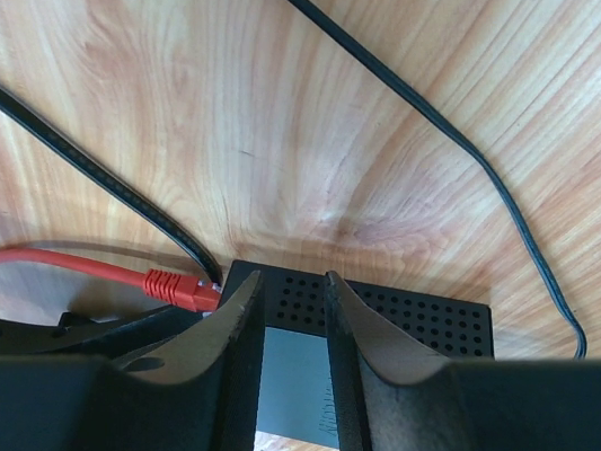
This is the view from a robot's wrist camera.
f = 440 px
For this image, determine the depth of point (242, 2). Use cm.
Roughly 9.2 cm
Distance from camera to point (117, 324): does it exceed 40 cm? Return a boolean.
False
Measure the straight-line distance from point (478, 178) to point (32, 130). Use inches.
Roughly 5.2 in
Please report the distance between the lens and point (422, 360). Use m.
Roughly 0.074 m
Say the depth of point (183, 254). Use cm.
Roughly 17.8 cm
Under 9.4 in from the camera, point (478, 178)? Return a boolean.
True
